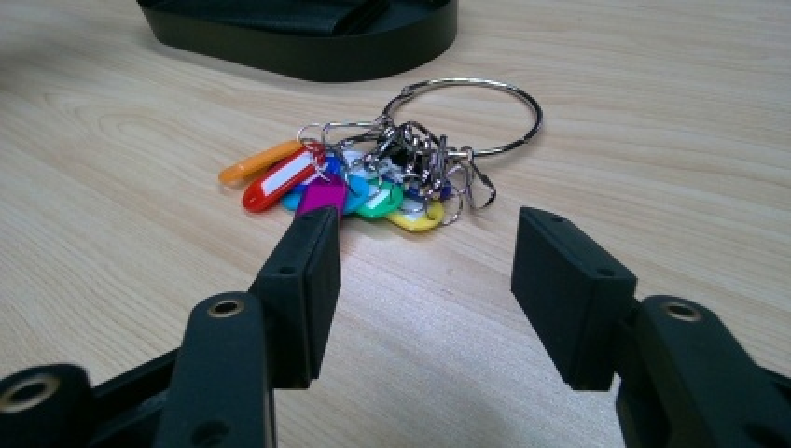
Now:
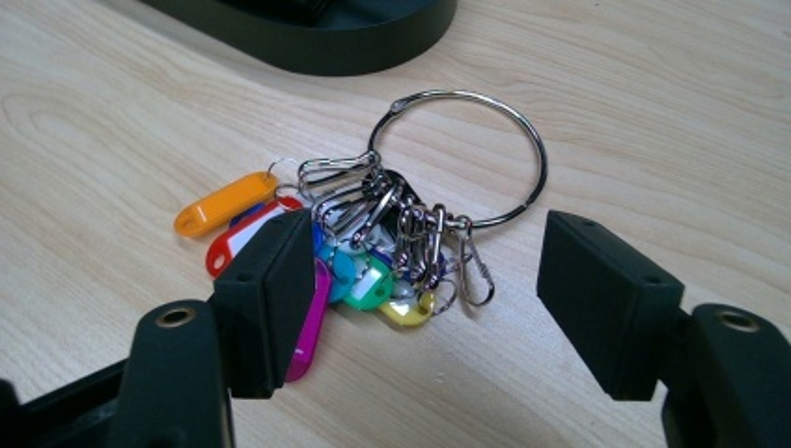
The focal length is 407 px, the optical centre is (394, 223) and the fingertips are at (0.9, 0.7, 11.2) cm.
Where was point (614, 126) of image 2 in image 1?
[605, 90]
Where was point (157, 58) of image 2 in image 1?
[216, 85]
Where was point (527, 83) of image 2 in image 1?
[522, 70]
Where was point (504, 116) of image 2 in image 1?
[503, 92]
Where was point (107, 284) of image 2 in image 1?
[159, 222]
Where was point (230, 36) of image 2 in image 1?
[273, 63]
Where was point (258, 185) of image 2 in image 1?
[288, 147]
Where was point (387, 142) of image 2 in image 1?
[400, 116]
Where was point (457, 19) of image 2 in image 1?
[459, 40]
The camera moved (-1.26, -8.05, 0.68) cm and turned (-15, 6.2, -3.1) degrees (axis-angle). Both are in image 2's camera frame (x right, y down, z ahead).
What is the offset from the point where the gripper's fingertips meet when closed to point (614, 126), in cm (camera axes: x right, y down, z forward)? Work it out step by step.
In image 1: (605, 90)
Lens distortion: small
Without the rotation = (605, 90) rotated by (15, -6.2, 3.1) degrees = (584, -19)
Disparity in y = -19 − 126 = -145 px
Pixels from centre = -19 − 223 = -242 px
Depth = (focal length × move down − pixels from centre × move ahead) / disparity = (407 × (-8.05) − (-242) × 0.68) / (-145) = (-3276.35 − (-164.56)) / (-145) = -3111.79 / (-145) = 21.5 cm
Right of the camera = (x − centre x) × depth / focal length = (614 − 394) × 21.5 / 407 = 11.6 cm
Down from the camera = (y − centre y) × depth / focal length = (126 − 223) × 21.5 / 407 = -5.1 cm
From the fingertips = (right, down, depth) − fingertips = (11.6, -5.1, 21.5) − (0.9, 0.7, 11.2) = (10.7, -5.8, 10.3) cm
Is that point where the fingertips would close? no
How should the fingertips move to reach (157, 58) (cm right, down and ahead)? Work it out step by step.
In image 1: (216, 85)
Lens distortion: small
Without the rotation = (216, 85) rotated by (15, -6.2, 3.1) degrees = (142, -76)
Disparity in y = -76 − 58 = -134 px
Pixels from centre = -76 − 223 = -299 px
Depth = (focal length × move down − pixels from centre × move ahead) / disparity = (407 × (-8.05) − (-299) × 0.68) / (-134) = (-3276.35 − (-203.32)) / (-134) = -3073.03 / (-134) = 22.9 cm
Right of the camera = (x − centre x) × depth / focal length = (157 − 394) × 22.9 / 407 = -13.3 cm
Down from the camera = (y − centre y) × depth / focal length = (58 − 223) × 22.9 / 407 = -9.3 cm
From the fingertips = (right, down, depth) − fingertips = (-13.3, -9.3, 22.9) − (0.9, 0.7, 11.2) = (-14.2, -10.0, 11.7) cm
Is that point where the fingertips would close? no
